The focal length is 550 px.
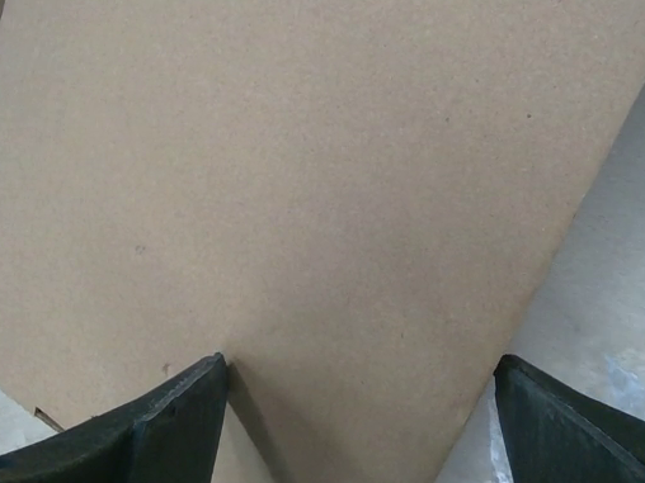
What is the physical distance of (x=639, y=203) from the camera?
0.161 meters

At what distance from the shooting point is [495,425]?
0.181 metres

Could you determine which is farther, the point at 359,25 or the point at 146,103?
the point at 146,103

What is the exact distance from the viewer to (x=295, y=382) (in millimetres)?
141

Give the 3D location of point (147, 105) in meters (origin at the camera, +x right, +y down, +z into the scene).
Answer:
(-0.048, -0.038, 0.159)

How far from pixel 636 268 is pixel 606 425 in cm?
10.0

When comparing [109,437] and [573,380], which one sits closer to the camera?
[109,437]

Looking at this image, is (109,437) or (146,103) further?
(146,103)

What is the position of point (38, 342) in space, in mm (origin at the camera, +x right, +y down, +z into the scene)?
(-90, 32, 182)

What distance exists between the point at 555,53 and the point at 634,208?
0.077m

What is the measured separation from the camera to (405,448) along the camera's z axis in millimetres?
128

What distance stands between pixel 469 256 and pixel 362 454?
0.055 meters

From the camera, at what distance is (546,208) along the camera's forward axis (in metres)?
0.112

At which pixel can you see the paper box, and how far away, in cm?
(304,173), 13.8 cm

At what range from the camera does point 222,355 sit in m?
0.152

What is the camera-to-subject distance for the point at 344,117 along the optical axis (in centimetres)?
13.2

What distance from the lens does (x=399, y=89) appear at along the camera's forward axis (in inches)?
4.93

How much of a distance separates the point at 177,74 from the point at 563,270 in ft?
0.428
